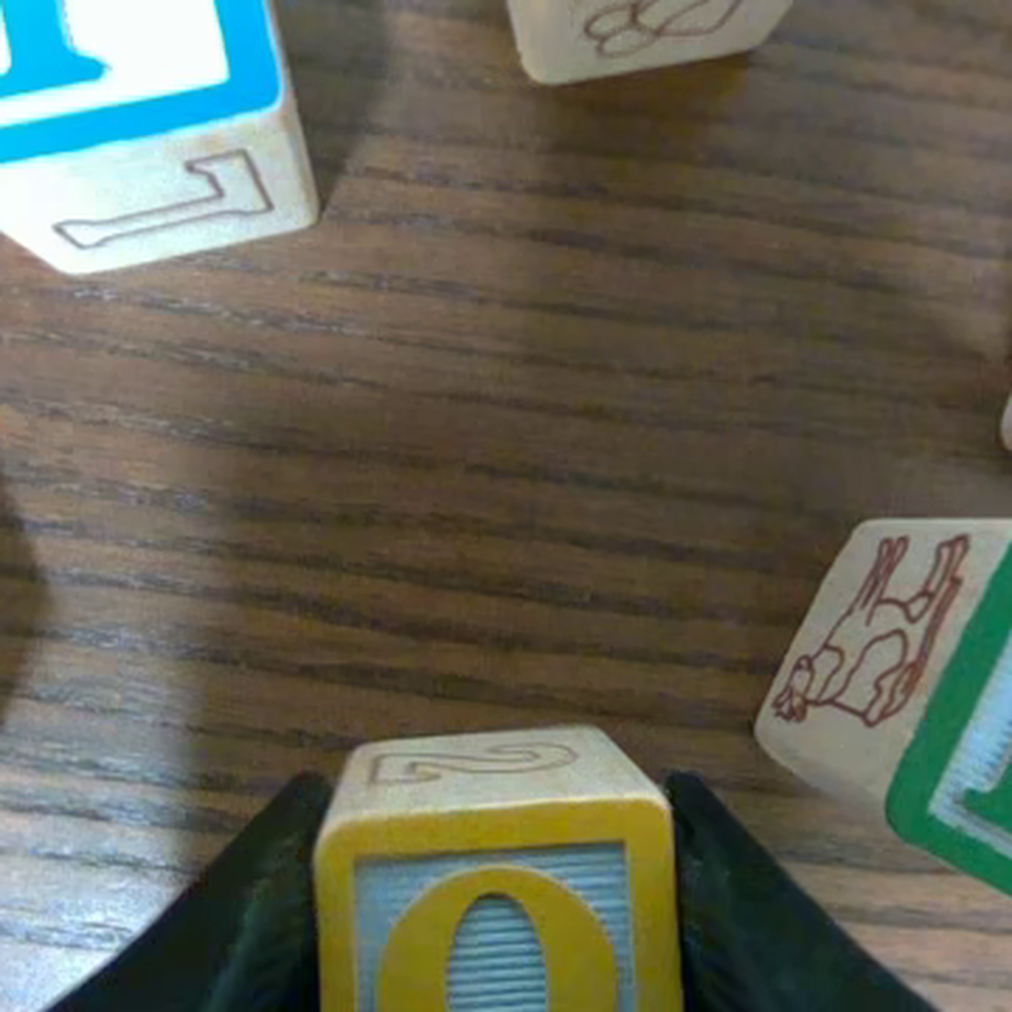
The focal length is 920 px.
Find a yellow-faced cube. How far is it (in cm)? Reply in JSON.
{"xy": [493, 847], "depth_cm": 7.3}
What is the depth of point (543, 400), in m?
0.108
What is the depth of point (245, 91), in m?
0.075
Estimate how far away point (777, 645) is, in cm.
11.0
